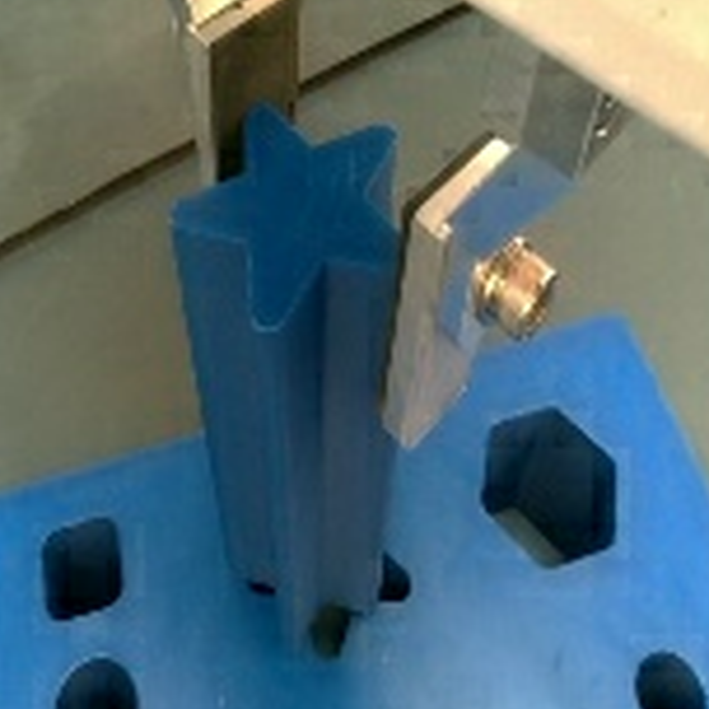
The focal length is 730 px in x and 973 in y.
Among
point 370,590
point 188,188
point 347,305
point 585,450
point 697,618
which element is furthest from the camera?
point 188,188

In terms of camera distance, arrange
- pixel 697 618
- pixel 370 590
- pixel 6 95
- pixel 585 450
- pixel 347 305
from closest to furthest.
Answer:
pixel 347 305 → pixel 370 590 → pixel 697 618 → pixel 585 450 → pixel 6 95

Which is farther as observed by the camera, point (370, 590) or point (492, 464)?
point (492, 464)

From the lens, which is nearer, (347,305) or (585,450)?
(347,305)

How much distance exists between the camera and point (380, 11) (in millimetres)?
392

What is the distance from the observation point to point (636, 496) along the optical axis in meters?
0.225

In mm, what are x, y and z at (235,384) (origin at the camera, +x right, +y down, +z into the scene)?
(-23, 4, 140)

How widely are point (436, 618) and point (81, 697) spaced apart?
0.101 m

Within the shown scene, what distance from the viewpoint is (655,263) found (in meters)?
0.343

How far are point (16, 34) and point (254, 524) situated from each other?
0.235 metres

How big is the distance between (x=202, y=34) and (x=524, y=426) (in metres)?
0.151

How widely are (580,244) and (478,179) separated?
253 mm

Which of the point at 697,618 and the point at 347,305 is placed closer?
the point at 347,305

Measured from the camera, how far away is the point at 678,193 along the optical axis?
365mm

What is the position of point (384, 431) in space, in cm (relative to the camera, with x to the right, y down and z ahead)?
(0.6, 1.1, 14.3)

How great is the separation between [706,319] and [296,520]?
9.56 inches

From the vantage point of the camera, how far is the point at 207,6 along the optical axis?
0.426ft

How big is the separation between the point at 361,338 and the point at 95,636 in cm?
11.2

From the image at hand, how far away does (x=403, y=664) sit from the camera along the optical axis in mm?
194

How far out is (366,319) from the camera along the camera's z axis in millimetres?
128

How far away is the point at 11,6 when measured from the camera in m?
0.310

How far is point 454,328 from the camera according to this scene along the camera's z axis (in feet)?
0.380

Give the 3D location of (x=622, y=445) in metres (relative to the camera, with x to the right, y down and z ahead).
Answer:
(0.082, 0.022, 0.233)
